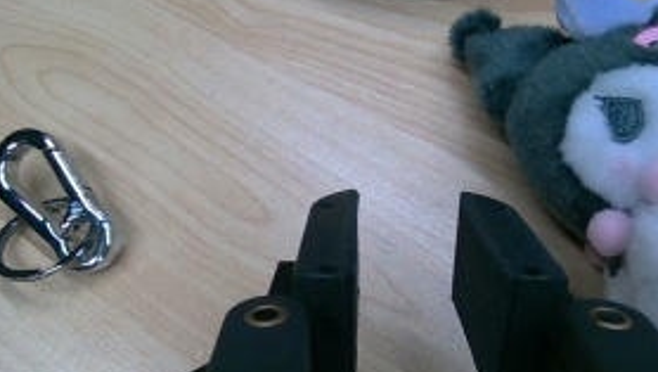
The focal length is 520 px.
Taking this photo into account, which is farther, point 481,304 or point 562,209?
point 562,209

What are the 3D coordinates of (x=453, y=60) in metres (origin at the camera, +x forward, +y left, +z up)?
(0.173, -0.042, 0.042)

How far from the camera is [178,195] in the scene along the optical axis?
157mm

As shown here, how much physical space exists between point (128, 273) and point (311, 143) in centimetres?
6.4

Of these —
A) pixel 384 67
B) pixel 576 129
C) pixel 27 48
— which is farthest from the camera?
pixel 27 48

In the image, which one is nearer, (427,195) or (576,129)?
(576,129)

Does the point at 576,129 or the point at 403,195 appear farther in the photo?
the point at 403,195

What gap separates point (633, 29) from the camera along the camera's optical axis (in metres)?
0.120

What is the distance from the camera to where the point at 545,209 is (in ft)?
0.465

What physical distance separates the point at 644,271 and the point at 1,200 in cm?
17.5

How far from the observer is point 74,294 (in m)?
0.144

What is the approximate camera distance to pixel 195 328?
5.32 inches

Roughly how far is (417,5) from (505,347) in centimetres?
14.5

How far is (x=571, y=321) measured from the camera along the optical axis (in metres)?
0.067

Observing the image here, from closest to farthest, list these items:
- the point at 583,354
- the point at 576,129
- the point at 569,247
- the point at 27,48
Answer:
1. the point at 583,354
2. the point at 576,129
3. the point at 569,247
4. the point at 27,48

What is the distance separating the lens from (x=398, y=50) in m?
0.178

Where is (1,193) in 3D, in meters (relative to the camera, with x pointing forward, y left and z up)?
(0.150, 0.091, -0.002)

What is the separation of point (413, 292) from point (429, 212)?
0.025 metres

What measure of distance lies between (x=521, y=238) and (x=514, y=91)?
6.5 cm

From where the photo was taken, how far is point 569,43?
0.414 feet

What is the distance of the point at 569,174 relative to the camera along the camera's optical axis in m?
0.110

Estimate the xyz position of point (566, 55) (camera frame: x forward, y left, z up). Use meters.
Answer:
(0.122, -0.058, 0.031)

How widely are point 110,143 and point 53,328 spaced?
0.059m
